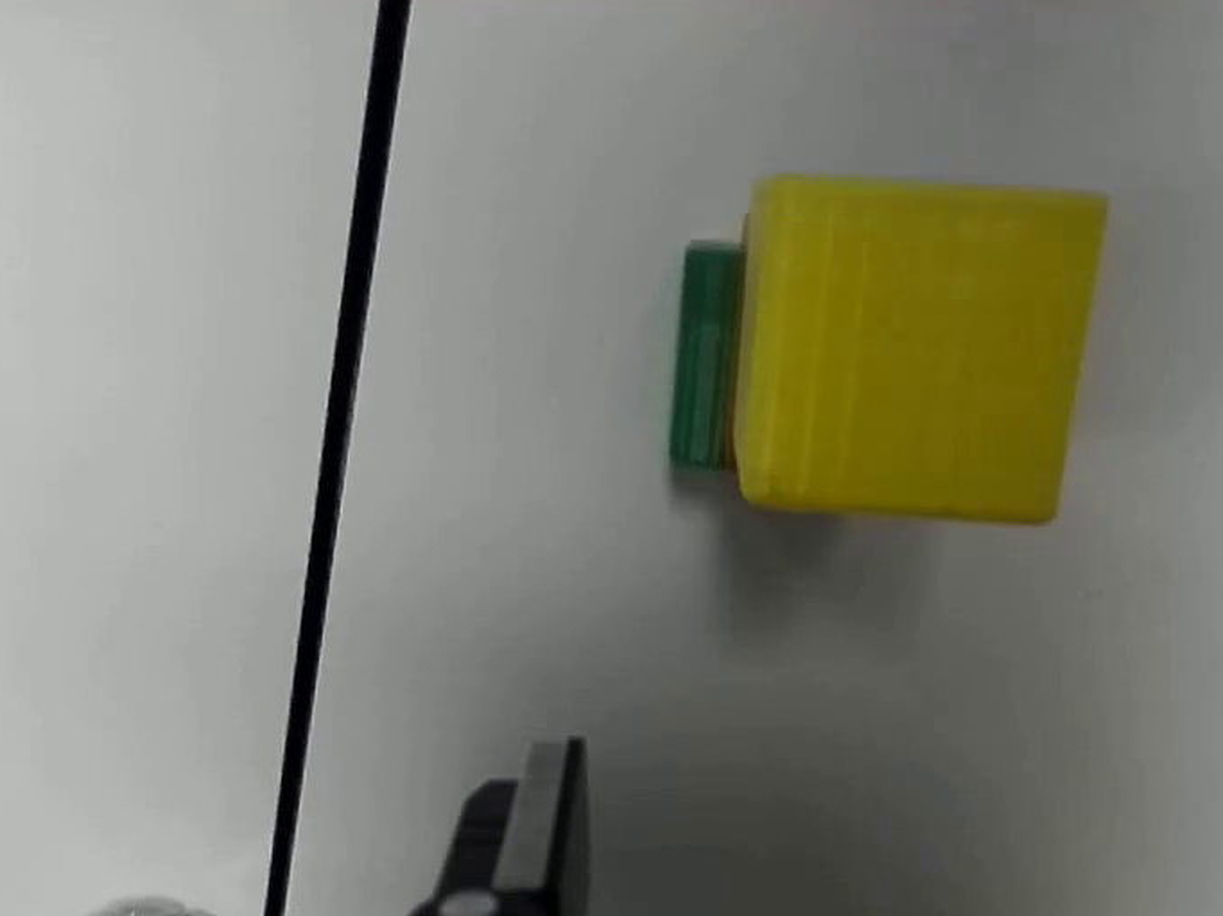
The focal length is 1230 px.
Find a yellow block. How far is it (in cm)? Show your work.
Pixel: (919, 350)
Edge pixels: (741, 339), (1081, 359)
Apparent size = √((1081 - 741)² + (359 - 339)²) = 341 px
Actual size ≈ 5.0 cm
Depth = focal length · actual size / apparent size = 1230 · 5.0 / 341 = 18.0 cm
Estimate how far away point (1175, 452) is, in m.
0.337
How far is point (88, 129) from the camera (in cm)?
31.9
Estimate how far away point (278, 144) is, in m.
0.318
